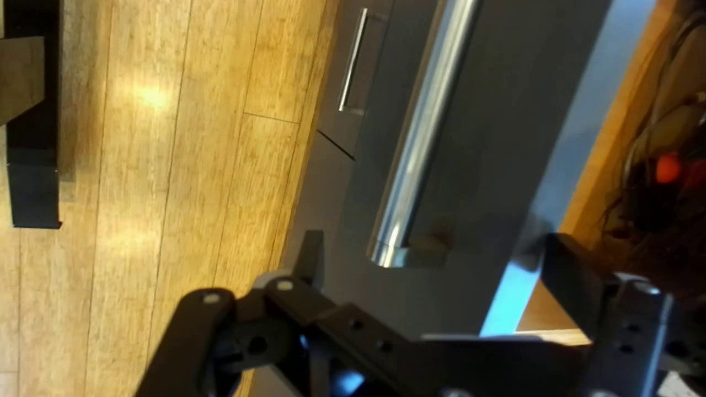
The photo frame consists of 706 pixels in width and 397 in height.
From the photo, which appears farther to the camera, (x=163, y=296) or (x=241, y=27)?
(x=163, y=296)

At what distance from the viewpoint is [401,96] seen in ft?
1.952

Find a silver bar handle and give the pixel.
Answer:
(427, 127)

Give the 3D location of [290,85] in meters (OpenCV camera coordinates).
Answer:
(-0.158, -0.275, 0.970)

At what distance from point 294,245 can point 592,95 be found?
2.901ft

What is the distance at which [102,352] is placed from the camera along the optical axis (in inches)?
40.98

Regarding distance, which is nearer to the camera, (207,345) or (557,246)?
(207,345)

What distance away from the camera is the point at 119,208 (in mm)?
924

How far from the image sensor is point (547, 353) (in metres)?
0.091

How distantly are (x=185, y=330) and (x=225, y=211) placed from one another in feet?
3.194

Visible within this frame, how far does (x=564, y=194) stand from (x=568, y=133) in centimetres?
2.4

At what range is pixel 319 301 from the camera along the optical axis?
106mm

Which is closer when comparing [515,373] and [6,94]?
[515,373]

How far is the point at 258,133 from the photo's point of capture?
983 millimetres

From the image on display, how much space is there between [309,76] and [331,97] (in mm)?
159

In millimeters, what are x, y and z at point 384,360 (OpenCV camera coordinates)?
(6, 32, 80)

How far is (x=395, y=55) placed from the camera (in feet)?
2.062

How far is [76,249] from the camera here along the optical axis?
3.027 ft
